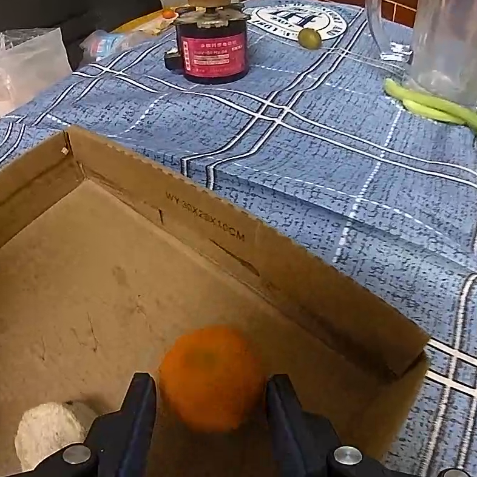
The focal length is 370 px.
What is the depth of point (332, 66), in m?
0.281
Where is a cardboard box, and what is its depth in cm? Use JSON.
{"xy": [73, 266], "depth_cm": 17.5}
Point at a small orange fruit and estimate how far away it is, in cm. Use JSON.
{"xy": [212, 378], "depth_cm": 10.5}
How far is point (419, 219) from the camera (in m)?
0.161
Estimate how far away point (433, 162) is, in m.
0.201
